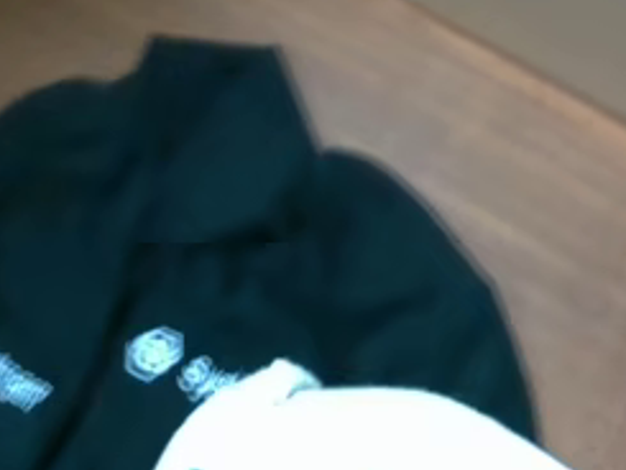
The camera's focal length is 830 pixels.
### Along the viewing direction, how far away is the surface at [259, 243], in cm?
43.2 cm

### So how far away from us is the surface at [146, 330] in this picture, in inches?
16.7 in

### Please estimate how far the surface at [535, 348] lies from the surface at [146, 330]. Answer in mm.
195 mm

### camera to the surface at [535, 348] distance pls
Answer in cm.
41.6 cm

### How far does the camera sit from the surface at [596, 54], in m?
0.431 m

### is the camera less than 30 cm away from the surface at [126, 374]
no

